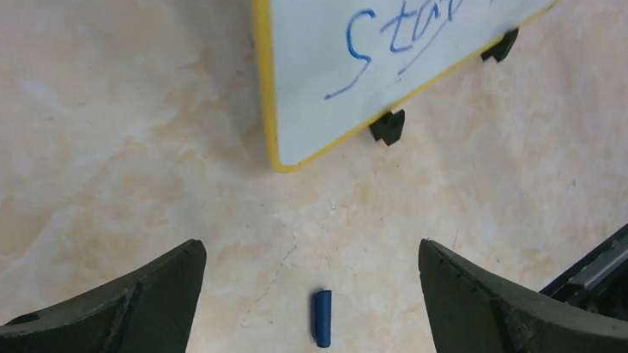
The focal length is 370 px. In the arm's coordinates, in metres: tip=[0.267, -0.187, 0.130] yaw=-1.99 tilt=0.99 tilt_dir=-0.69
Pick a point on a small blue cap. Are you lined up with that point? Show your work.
Small blue cap: pixel (323, 317)
Going straight down, the gripper lands at: (246, 240)
Gap right in the picture ≈ 0.057 m
Gap up in the picture ≈ -0.058 m
Picture right, in the arm's axes = (cos(yaw), sin(yaw)) = (cos(-1.99), sin(-1.99)) = (-0.407, -0.913)
Picture up, in the arm's axes = (-sin(yaw), cos(yaw)) = (0.913, -0.407)
Move = gap right * picture right + gap up * picture up = 0.057 * (-0.407, -0.913) + (-0.058) * (0.913, -0.407) = (-0.076, -0.028) m
Goal = tip + move = (0.267, -0.187) + (-0.076, -0.028) = (0.191, -0.215) m
Distance to move = sqrt((-0.076)^2 + (-0.028)^2) = 0.081 m
Lined up (within 0.02 m)? 0.081 >= 0.02, so no
